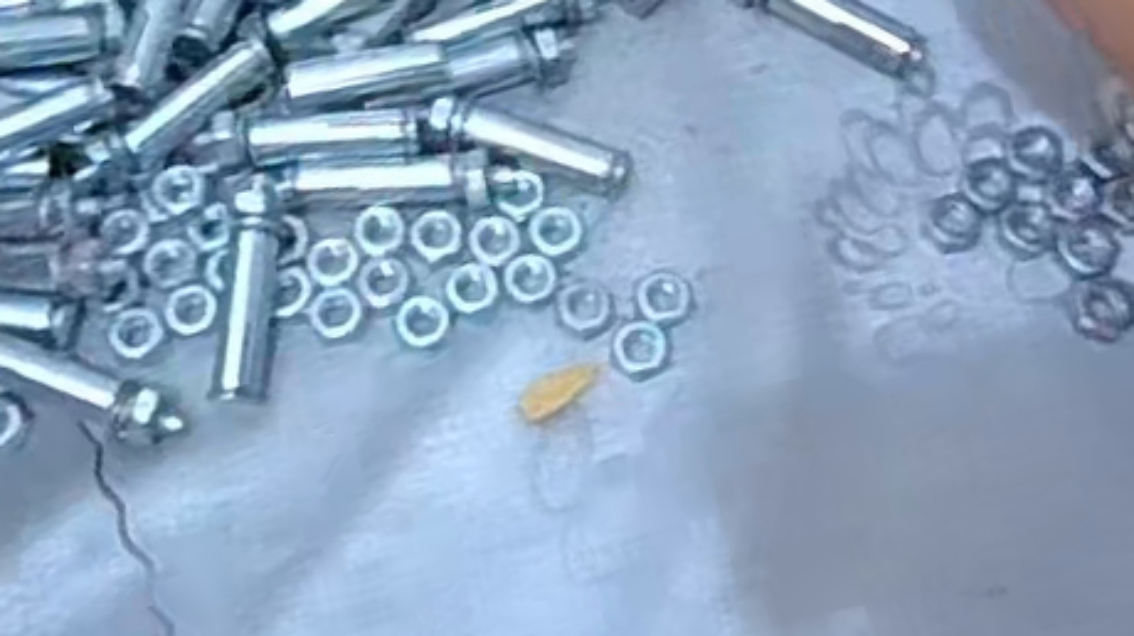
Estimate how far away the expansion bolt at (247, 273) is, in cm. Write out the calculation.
Edge pixels: (261, 174), (238, 401)
Real span ≈ 5.5 cm
Span in the image = sqrt((261 - 238)^2 + (401 - 174)^2) = 228 px
Focal length ≈ 1420 px
Depth = focal length * real span / span in the image = 1420 * 5.5 / 228 = 34.3 cm
